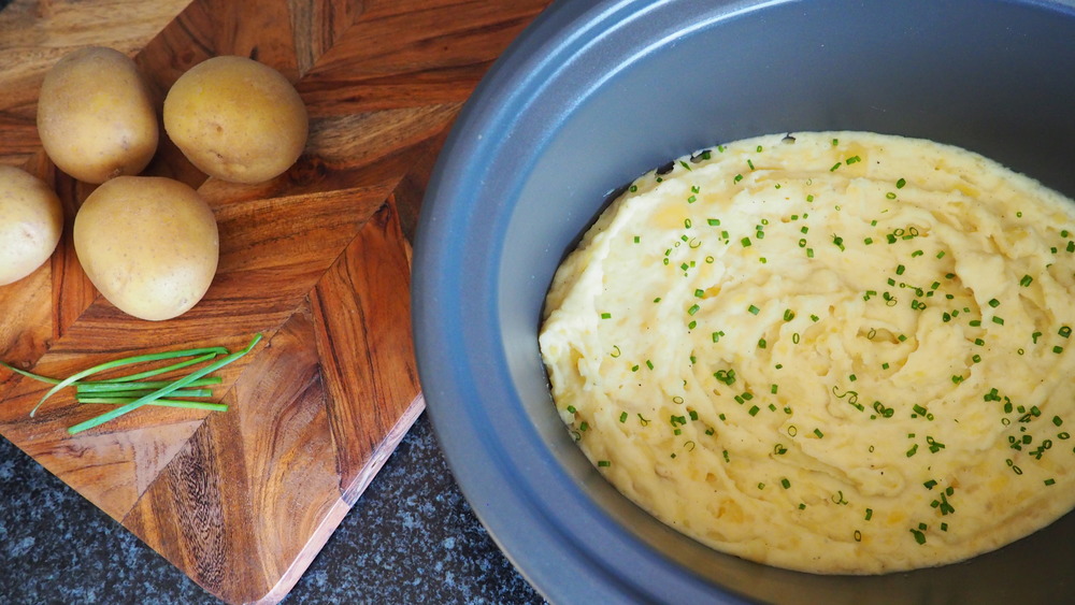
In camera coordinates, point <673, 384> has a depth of 0.530 m.
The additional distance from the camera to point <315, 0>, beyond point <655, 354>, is 0.097 m.
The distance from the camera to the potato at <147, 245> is 0.557 m.
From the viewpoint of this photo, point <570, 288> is 0.538 m away.
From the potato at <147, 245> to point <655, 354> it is 0.224 m.
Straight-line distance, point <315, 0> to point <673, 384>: 0.265 m.
